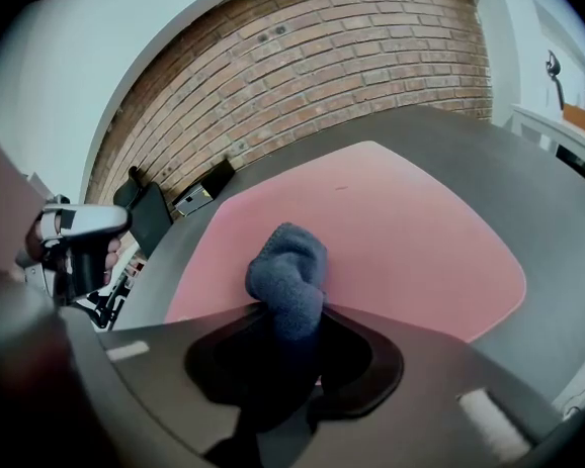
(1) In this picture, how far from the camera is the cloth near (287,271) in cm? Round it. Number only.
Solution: 10
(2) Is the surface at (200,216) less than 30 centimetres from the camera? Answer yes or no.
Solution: No
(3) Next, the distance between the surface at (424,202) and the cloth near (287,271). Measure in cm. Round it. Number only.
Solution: 17
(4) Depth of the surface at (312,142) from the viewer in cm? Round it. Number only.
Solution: 50
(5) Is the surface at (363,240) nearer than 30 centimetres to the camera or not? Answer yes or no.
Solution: Yes
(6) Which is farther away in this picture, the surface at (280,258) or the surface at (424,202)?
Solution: surface at (424,202)
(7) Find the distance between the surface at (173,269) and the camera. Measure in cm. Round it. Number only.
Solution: 31
